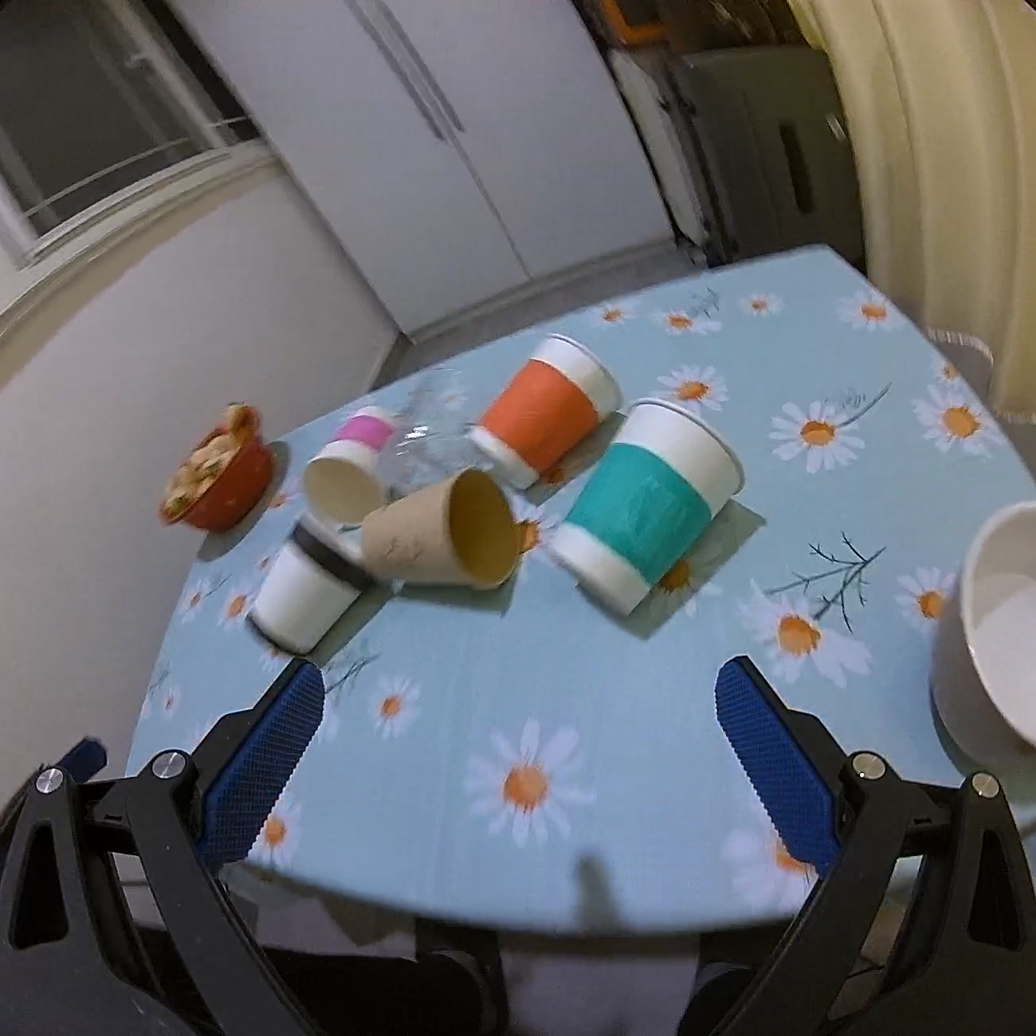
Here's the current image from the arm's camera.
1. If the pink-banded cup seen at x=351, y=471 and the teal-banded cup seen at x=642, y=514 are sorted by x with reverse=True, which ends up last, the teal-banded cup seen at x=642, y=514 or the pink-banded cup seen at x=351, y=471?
the pink-banded cup
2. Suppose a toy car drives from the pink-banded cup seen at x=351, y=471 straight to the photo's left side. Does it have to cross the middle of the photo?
no
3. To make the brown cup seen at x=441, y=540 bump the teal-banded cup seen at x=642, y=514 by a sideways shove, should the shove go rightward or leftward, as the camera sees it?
rightward
